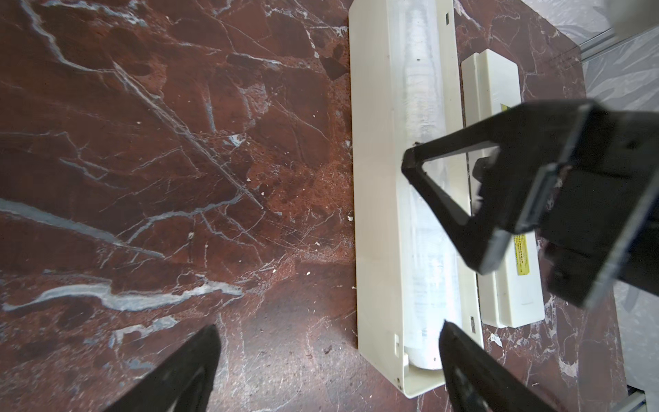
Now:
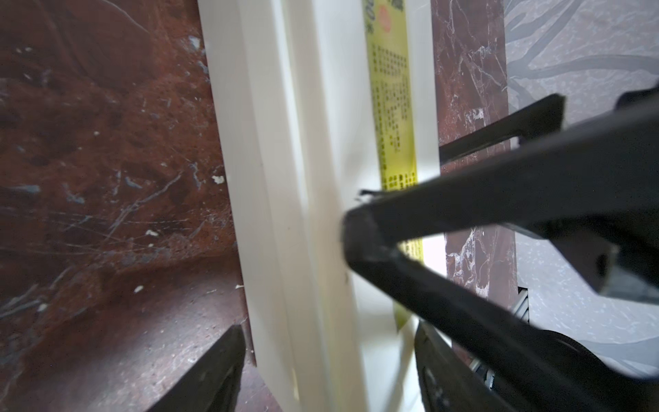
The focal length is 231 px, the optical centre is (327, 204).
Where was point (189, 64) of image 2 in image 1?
[344, 154]
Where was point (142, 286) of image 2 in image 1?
[310, 272]
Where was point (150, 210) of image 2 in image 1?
[318, 231]
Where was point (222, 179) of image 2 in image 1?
[352, 219]
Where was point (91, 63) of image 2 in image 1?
[306, 156]
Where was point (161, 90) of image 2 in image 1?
[330, 168]
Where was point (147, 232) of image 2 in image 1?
[316, 242]
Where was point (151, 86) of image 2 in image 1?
[326, 166]
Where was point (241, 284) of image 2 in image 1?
[355, 287]
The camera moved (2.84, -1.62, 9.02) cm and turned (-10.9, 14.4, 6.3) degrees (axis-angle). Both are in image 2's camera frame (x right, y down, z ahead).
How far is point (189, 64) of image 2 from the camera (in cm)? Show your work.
Match in image 1: (344, 154)
Lens distortion: small, but non-square pixels can throw off triangulation
Depth by eye ≈ 12.9 cm
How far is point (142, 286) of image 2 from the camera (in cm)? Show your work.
Match in image 1: (310, 272)
Lens distortion: small
Without the rotation = (310, 272) rotated by (10.9, -14.4, -6.3) degrees = (256, 233)
Shift in x = 256 − 142 = 114 px
Pixels from centre = 256 − 327 = -71 px
Depth = (focal length × move right − pixels from centre × move ahead) ÷ shift = (231 × 2.84 − (-71) × 9.02) ÷ 114 = (656.04 − (-640.42)) ÷ 114 = 1296.46 ÷ 114 = 11.4 cm
